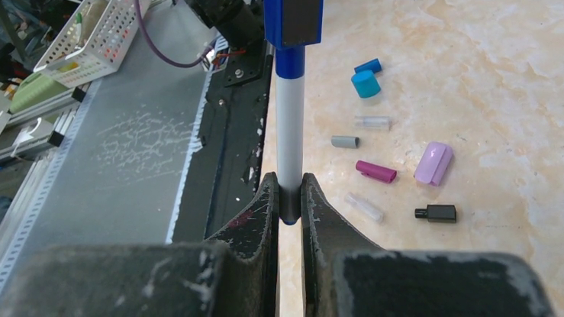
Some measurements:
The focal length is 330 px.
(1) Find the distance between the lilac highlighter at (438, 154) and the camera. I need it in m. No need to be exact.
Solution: The estimated depth of the lilac highlighter at (438, 154) from the camera is 0.30 m.
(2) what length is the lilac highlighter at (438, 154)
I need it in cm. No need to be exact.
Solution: The length of the lilac highlighter at (438, 154) is about 4 cm.
